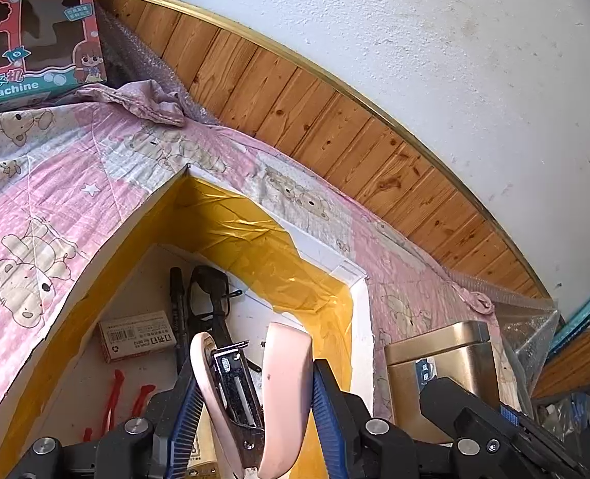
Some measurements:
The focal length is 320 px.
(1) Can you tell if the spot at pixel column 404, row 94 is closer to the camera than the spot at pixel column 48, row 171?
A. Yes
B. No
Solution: B
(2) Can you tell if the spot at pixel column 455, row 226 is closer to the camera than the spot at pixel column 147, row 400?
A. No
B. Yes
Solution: A
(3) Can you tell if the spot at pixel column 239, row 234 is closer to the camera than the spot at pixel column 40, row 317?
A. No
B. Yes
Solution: A
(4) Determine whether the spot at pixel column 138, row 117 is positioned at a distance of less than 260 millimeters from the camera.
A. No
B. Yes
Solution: A
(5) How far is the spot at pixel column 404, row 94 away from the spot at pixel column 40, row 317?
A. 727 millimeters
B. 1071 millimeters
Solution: A
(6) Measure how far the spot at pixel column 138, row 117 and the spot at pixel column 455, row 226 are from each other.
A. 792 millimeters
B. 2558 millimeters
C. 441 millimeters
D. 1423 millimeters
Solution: A
